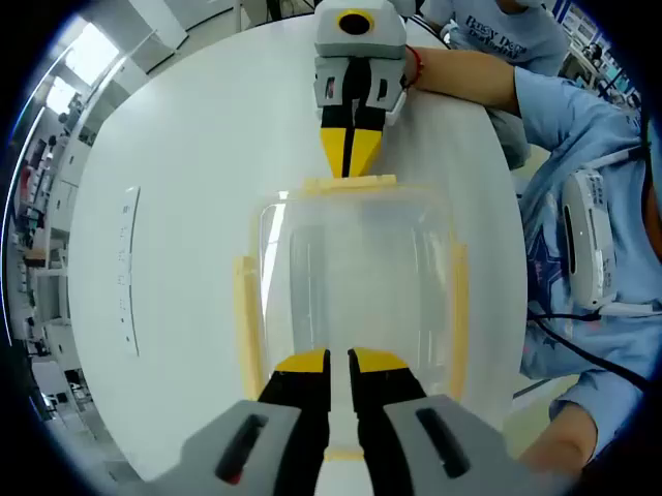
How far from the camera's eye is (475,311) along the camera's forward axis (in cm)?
18.7

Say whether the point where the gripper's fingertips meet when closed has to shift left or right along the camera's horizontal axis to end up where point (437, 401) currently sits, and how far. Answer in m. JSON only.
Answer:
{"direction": "right", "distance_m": 0.036}

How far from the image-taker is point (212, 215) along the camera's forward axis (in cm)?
22.9

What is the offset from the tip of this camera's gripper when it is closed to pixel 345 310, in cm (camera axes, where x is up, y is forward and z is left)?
(-1.0, 7.7, -1.2)

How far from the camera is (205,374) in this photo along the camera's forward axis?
0.206 m

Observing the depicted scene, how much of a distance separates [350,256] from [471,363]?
0.181 metres

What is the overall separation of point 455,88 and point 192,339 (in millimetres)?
472

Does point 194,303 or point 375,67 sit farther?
point 194,303

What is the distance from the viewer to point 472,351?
0.594 feet

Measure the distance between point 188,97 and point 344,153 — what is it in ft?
1.287

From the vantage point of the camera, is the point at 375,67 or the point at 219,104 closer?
the point at 375,67

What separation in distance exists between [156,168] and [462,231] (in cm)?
45.3

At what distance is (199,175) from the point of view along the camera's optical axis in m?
0.241

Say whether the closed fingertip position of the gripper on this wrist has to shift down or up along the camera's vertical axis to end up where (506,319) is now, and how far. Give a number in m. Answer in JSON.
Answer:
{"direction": "down", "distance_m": 0.032}

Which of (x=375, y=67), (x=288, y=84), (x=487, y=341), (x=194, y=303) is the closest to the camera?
(x=375, y=67)

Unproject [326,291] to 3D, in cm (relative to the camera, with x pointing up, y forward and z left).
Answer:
(-4.3, 20.5, 1.0)

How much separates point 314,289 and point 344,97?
0.176m

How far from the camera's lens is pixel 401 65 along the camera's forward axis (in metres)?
0.135

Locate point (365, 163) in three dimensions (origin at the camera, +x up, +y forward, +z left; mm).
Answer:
(59, 148, -21)

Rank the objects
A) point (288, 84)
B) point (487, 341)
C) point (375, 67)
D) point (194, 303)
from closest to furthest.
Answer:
point (375, 67) → point (487, 341) → point (194, 303) → point (288, 84)

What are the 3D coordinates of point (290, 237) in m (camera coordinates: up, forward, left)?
(0.010, 0.216, 0.046)

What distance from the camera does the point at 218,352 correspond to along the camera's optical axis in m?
0.208

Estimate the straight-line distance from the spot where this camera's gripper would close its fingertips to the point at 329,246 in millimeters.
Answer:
100

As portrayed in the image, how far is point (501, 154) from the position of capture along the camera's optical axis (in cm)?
20.6

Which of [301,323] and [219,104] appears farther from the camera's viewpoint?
[219,104]

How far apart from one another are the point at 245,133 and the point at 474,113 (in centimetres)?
31.5

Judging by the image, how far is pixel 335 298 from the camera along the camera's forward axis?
20.4 cm
